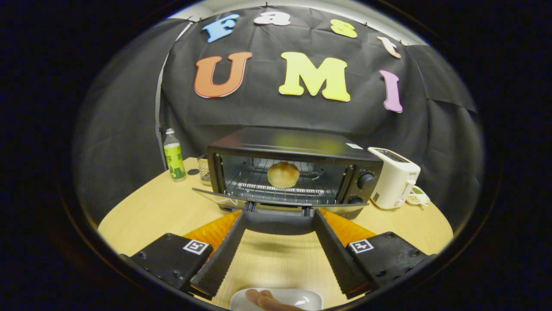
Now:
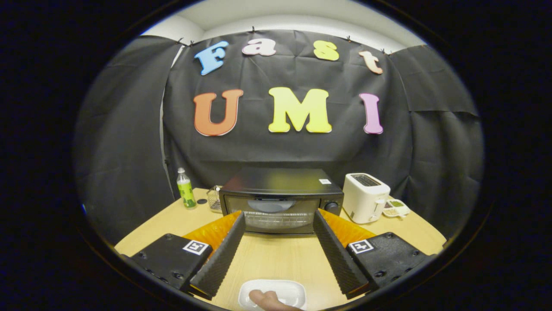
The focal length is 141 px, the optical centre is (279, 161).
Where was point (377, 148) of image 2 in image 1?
[395, 129]
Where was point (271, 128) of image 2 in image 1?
[281, 90]
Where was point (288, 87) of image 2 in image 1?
[303, 52]
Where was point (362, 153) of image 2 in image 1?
[380, 131]
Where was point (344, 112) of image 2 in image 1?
[363, 85]
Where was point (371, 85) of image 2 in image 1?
[390, 66]
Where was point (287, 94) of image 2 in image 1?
[302, 58]
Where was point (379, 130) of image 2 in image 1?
[399, 109]
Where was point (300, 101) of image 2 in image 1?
[316, 66]
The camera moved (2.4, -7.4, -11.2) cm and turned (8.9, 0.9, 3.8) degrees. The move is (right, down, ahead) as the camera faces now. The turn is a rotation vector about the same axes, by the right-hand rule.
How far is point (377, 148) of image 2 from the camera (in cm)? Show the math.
In image 1: (395, 129)
Lens distortion: too large to triangulate
Depth ≈ 74.2 cm
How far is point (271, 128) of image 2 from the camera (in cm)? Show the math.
In image 1: (281, 90)
Lens distortion: too large to triangulate
Depth ≈ 72.4 cm
